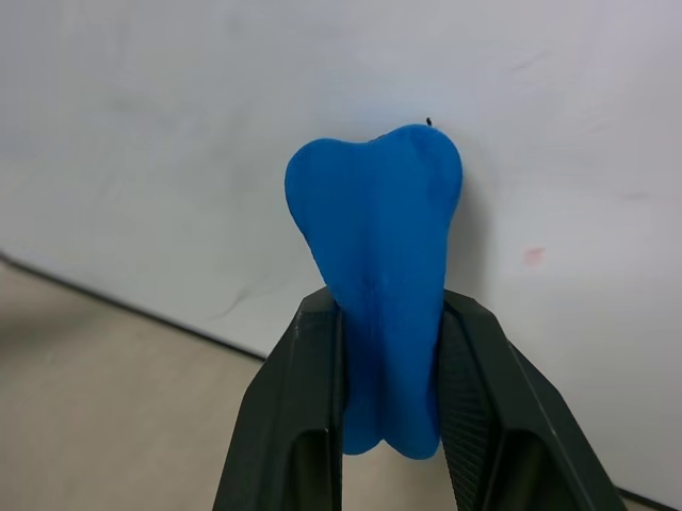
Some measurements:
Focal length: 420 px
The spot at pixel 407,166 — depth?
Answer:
8.2 centimeters
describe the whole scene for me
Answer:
A dark two-jaw gripper reaches in from the bottom of the frame with a blue bone-shaped object between its jaws. Behind it is a white, board-like surface with faint smudges and a small pinkish-red mark. A dark edge separates the white surface from a blurry beige area at the lower left.
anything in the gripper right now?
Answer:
Yes, a blue bone-shaped object is held between the jaws.
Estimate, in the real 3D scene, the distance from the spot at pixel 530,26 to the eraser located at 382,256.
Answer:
5.2 centimeters
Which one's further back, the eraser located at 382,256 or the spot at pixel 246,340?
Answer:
the spot at pixel 246,340
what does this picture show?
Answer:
A dark gripper holding a blue bone-shaped object in front of a smudged white surface, with a beige area at the lower left.
